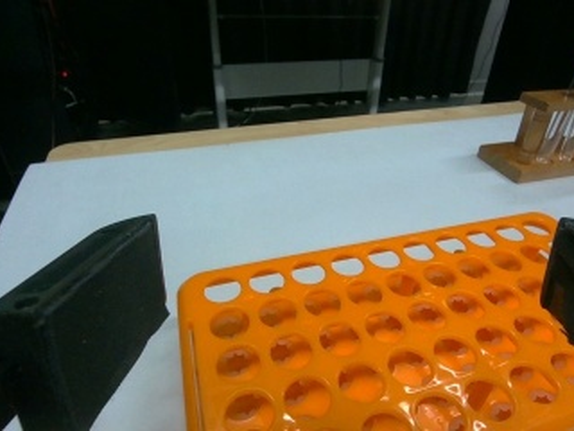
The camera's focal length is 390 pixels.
Query: Let me know the depth of point (97, 369). Tell me briefly.
Result: Its depth is about 7.0 centimeters.
Query: Quick check: how far is point (449, 340) from point (343, 397)? Tell me briefly.
Result: ~5.8 centimeters
Query: How far apart, point to point, are point (298, 300) and point (269, 331)? Tell me briefly.
Result: 2.2 centimeters
Query: How far into the scene is point (449, 340), counting from the camera? Tell me briefly.
Result: Roughly 17.2 centimeters.
Query: camera to point (269, 331) distance pls
Tell me briefly.
Result: Its depth is about 17.7 centimeters.
Query: Which object lies further away from the lens, point (298, 300) or point (122, 49)? Tell me briefly.
Result: Looks like point (122, 49).
